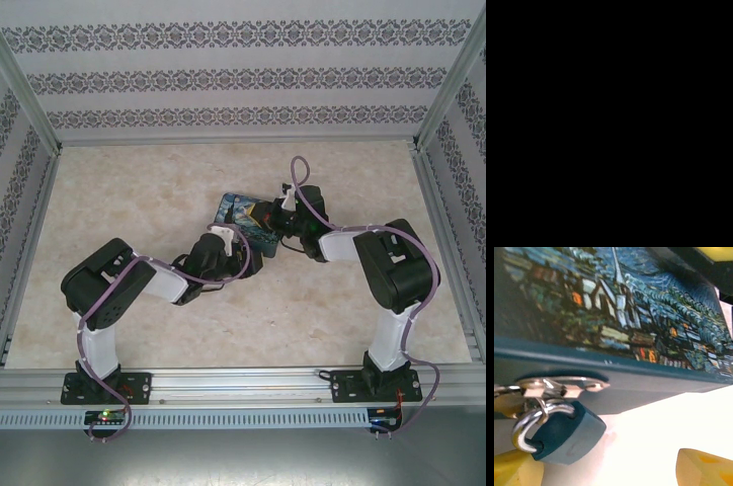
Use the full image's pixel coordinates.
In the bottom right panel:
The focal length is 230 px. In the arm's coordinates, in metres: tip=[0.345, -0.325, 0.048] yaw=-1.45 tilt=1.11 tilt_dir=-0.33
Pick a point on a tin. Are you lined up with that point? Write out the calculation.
Tin: pixel (618, 309)
Spot straight below the gripper: (567, 464)
Gap right in the picture ≈ -0.034 m (measured in the arm's xy plane; from this camera angle, the point appears right of the landing spot)
Gap up in the picture ≈ 0.030 m
Picture right, in the arm's axes = (cos(yaw), sin(yaw)) = (cos(-1.45), sin(-1.45)) = (0.121, -0.993)
Picture up, in the arm's axes = (-sin(yaw), cos(yaw)) = (0.993, 0.121)
Move = gap right × picture right + gap up × picture up = -0.034 × (0.121, -0.993) + 0.030 × (0.993, 0.121) = (0.026, 0.037) m
Goal = tip + move = (0.345, -0.325) + (0.026, 0.037) = (0.371, -0.288) m
Length of the move = √(0.026² + 0.037²) = 0.045 m
Lined up (within 0.02 m)? 0.045 ≥ 0.02, so no
